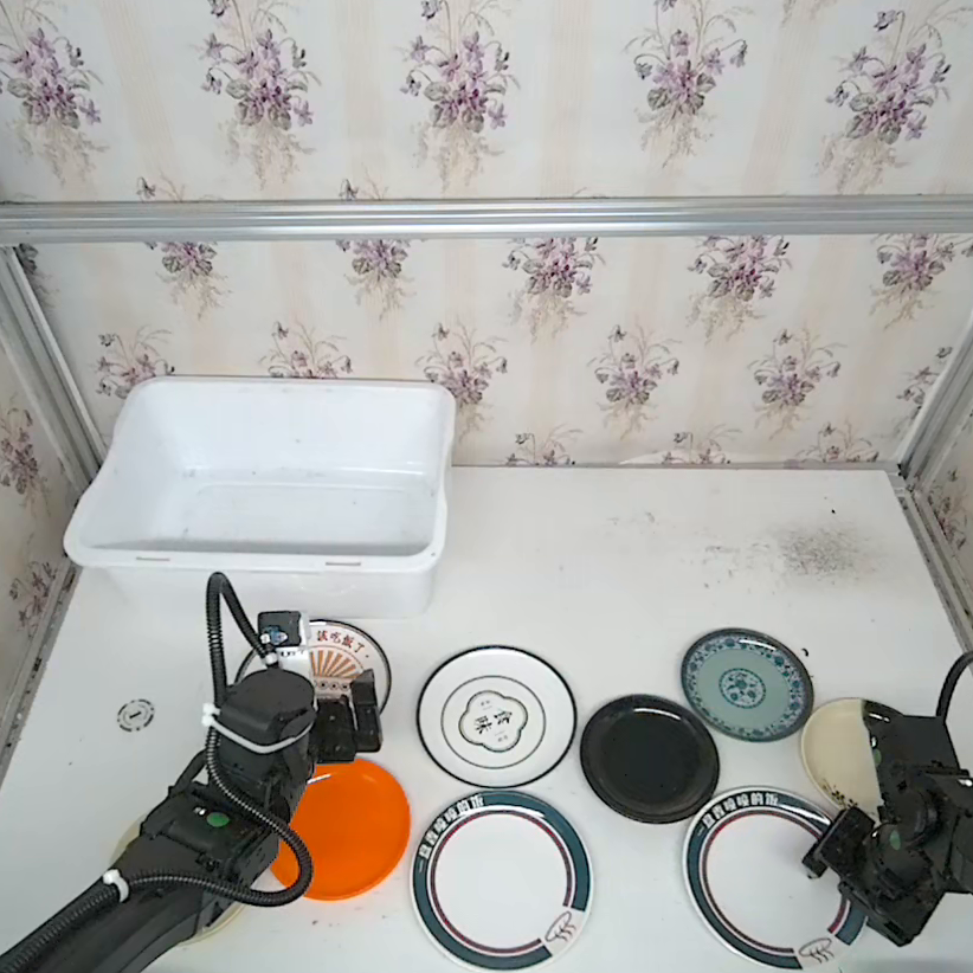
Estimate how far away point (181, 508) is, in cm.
118.2
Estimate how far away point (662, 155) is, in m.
0.981
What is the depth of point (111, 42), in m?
0.894
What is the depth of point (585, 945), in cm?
81.6
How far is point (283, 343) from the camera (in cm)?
115.7
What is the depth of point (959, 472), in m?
1.212
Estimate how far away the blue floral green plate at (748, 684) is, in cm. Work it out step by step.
True span ~ 15.3 cm
Edge pixels: (688, 648), (808, 720)
Span in pixels = sqrt((808 - 688)**2 + (720 - 648)**2) = 140 px
Focal length ~ 860 px
Depth = focal length * true span / span in pixels = 860 * 15.3 / 140 = 94.0 cm
